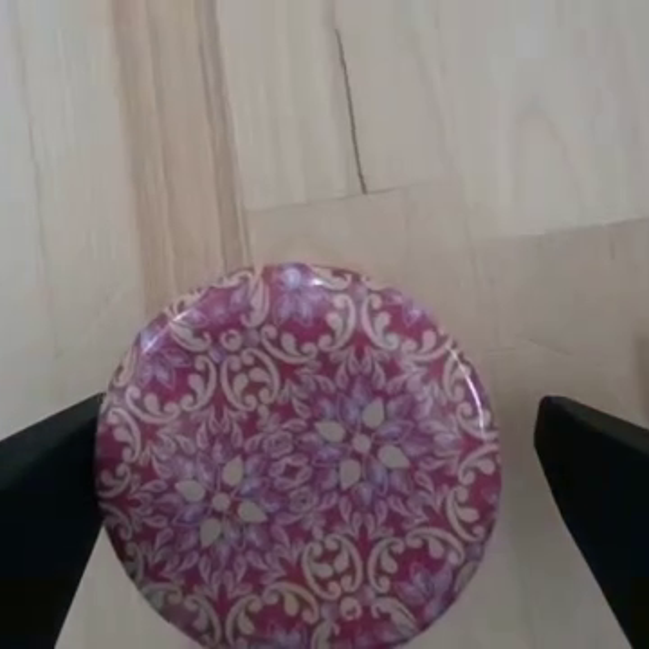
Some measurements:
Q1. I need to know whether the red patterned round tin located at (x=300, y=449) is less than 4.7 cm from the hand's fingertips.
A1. Yes

